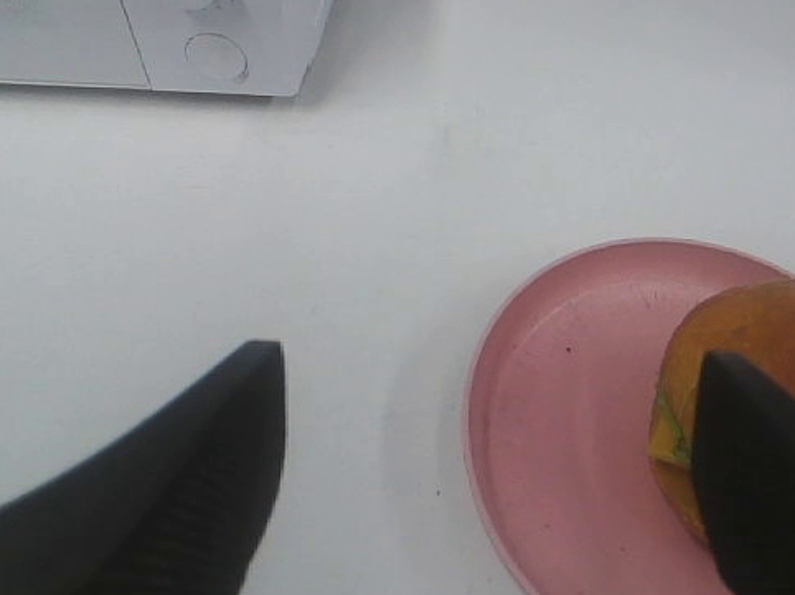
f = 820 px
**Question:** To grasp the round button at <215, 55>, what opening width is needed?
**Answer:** Around 3.5 cm across.

